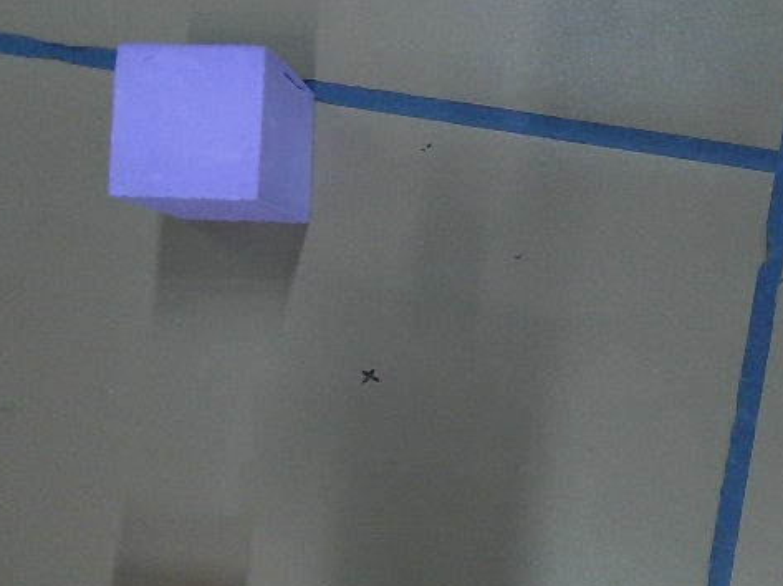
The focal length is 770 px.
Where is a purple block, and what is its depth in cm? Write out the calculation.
Pixel: (211, 144)
Edge pixels: (112, 129), (311, 135)
Apparent size = sqrt((311 - 112)^2 + (135 - 129)^2) = 199 px
True size ≈ 7.8 cm
Distance from the camera = focal length * true size / apparent size = 770 * 7.8 / 199 = 30.2 cm
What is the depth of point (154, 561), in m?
0.344
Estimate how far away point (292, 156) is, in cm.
32.0
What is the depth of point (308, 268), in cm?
34.5
